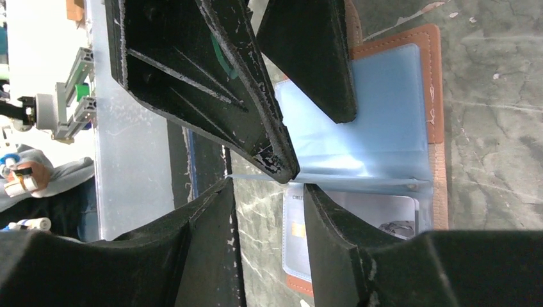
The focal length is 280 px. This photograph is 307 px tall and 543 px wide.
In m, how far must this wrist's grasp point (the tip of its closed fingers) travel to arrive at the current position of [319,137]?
0.06

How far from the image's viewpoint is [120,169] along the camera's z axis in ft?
1.70

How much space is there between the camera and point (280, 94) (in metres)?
0.21

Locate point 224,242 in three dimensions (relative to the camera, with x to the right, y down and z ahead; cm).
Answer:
(-2.4, 4.2, 12.9)

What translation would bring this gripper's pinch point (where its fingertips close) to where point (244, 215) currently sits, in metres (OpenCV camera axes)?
(-0.023, 0.038, 0.102)

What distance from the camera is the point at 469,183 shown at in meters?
0.13

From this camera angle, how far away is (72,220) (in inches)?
35.99

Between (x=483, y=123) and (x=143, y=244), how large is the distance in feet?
0.47

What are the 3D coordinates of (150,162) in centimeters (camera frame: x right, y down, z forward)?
(-18.3, 1.4, 40.2)

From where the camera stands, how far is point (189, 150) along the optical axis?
0.31 meters

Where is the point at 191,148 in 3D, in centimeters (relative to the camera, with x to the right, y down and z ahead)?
(-9.5, -0.5, 31.3)

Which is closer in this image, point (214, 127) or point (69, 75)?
point (214, 127)

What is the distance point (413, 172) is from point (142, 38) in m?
0.14

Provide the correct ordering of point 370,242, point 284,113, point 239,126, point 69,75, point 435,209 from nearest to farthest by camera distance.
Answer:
1. point 370,242
2. point 239,126
3. point 435,209
4. point 284,113
5. point 69,75

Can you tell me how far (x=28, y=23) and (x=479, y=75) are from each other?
293.6cm

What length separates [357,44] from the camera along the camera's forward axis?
16.8 centimetres

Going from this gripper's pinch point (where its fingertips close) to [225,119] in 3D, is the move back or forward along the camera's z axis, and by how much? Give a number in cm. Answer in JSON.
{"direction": "back", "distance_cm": 3.0}

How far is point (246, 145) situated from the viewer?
12.1 centimetres

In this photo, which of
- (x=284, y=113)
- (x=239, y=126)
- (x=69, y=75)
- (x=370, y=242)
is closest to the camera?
(x=370, y=242)

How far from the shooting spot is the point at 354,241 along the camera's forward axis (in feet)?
0.23

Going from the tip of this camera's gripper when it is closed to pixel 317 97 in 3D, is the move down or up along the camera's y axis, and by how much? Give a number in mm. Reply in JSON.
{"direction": "up", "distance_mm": 50}

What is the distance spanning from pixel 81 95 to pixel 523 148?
2.813ft

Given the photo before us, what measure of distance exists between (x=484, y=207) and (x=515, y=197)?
0.01 meters

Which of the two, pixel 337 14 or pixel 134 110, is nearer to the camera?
pixel 337 14

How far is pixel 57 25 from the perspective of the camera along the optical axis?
7.232 feet

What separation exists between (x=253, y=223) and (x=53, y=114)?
34.76 inches

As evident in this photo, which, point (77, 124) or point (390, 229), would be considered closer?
point (390, 229)
